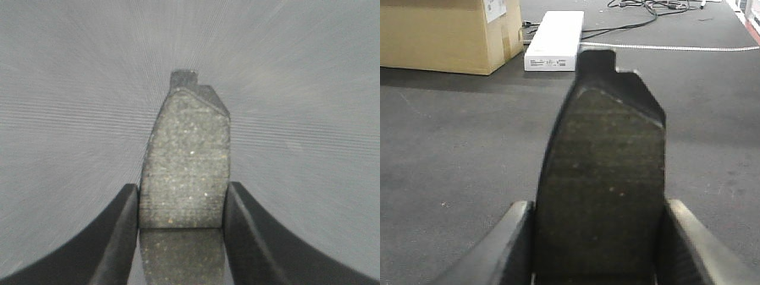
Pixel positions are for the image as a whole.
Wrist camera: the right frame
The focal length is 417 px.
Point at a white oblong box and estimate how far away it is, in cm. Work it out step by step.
Location: (555, 41)
Opposite edges: (532, 41), (580, 41)
Span in the image = 580 - 532 = 48 px
Physical span ≈ 14.0 cm
Distance = focal length * physical span / span in the image = 417 * 14.0 / 48 = 121.6 cm
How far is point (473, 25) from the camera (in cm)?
103.6
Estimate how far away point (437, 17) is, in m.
1.043
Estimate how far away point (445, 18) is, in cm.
104.0
